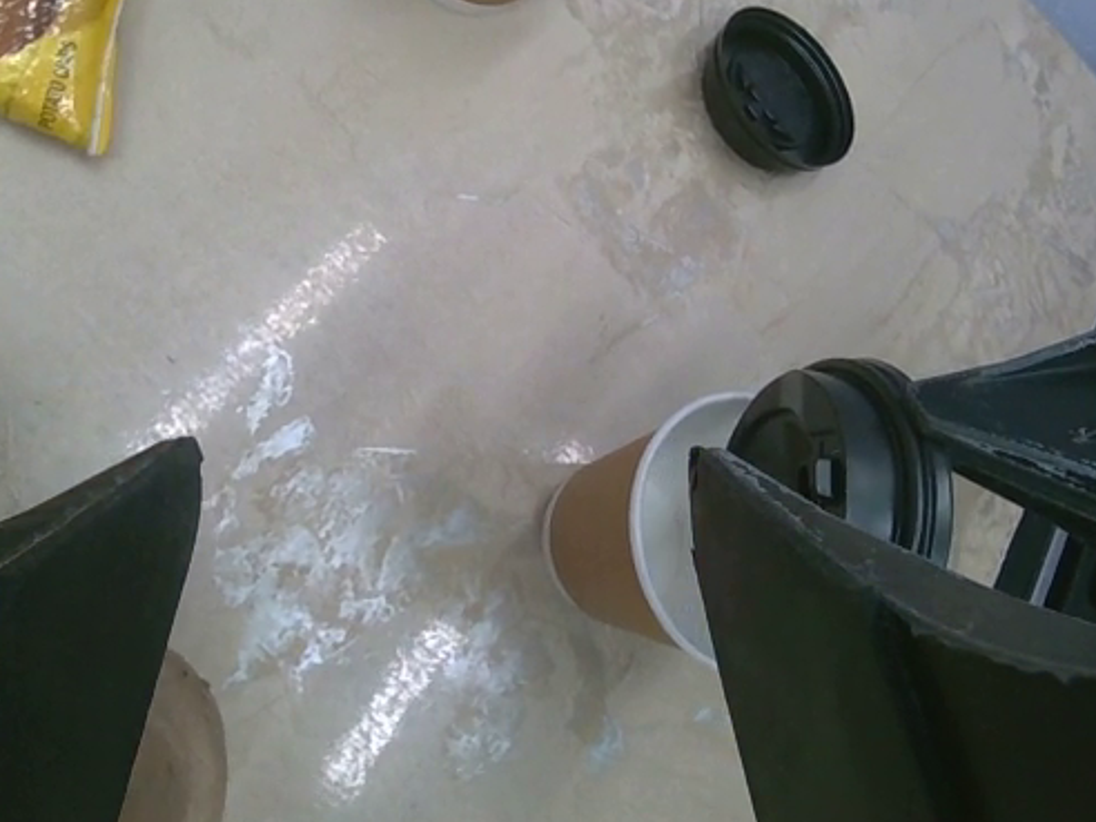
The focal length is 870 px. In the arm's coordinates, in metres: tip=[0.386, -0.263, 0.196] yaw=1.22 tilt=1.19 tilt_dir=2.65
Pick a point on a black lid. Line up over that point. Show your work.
Black lid: pixel (774, 90)
Where the gripper would land: (289, 540)
Offset right in the picture: about 0.234 m
Offset up in the picture: about 0.235 m
Picture right, in the arm's axes = (cos(yaw), sin(yaw)) = (cos(1.22), sin(1.22)) = (0.344, 0.939)
Picture up, in the arm's axes = (-sin(yaw), cos(yaw)) = (-0.939, 0.344)
Move = offset right * picture right + offset up * picture up = 0.234 * (0.344, 0.939) + 0.235 * (-0.939, 0.344) = (-0.140, 0.301) m
Goal = tip + move = (0.386, -0.263) + (-0.140, 0.301) = (0.246, 0.038) m
Length of the move = sqrt((-0.140)^2 + 0.301^2) = 0.332 m
Lined up already (within 0.02 m)? 0.332 >= 0.02, so no
